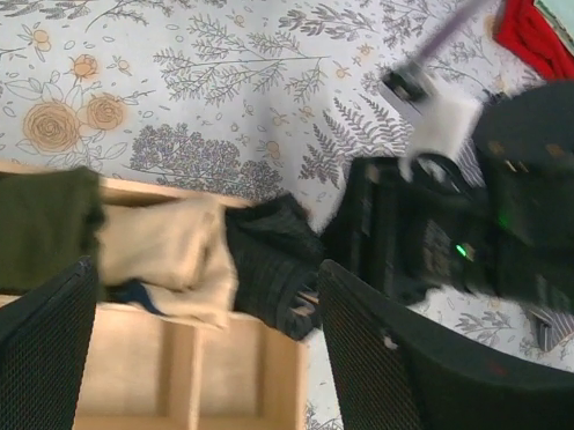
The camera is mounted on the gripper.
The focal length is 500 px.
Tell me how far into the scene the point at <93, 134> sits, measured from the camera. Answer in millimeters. approx. 354 mm
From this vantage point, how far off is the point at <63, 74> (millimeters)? approx. 350 mm
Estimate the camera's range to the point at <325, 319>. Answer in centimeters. approx. 14.3 cm
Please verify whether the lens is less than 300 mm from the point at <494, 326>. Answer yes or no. no
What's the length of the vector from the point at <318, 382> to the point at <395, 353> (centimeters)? approx. 33.5 cm
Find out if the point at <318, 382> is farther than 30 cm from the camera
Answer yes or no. yes
